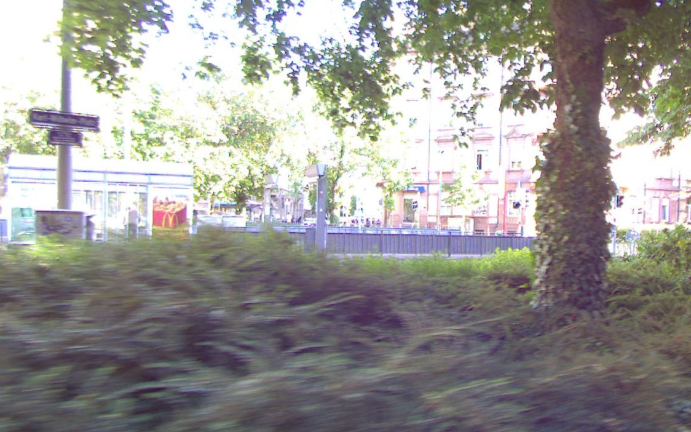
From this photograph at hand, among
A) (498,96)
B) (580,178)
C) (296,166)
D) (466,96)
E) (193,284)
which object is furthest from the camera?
(296,166)

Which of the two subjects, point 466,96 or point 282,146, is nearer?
point 466,96

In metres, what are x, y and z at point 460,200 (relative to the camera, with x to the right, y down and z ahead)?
(9.07, -1.15, 47.39)

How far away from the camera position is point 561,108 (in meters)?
5.91

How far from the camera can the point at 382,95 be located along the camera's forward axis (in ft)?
34.3

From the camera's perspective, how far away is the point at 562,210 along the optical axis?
567 cm

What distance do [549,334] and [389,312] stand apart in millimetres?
1461

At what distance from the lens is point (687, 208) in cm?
5373

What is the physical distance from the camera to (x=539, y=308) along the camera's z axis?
5.68m

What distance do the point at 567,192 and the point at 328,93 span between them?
632 centimetres

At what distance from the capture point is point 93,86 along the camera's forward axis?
25.0 feet

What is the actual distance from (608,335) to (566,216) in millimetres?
1309

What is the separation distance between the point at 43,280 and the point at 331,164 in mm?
35555

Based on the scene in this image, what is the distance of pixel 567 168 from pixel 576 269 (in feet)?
3.06

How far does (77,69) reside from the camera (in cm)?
789

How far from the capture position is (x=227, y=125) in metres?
39.4

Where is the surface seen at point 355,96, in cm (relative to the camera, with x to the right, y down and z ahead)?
(20, -204, 1084)

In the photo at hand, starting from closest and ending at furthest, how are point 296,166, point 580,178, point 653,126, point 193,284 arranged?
point 193,284
point 580,178
point 653,126
point 296,166

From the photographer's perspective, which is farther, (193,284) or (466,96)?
(466,96)

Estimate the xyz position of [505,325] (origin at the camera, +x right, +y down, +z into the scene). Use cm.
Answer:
(149, 98, 552)

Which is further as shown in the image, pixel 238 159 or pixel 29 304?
pixel 238 159

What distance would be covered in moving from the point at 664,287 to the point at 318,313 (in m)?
4.68

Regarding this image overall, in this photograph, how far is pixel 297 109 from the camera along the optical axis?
36.2m
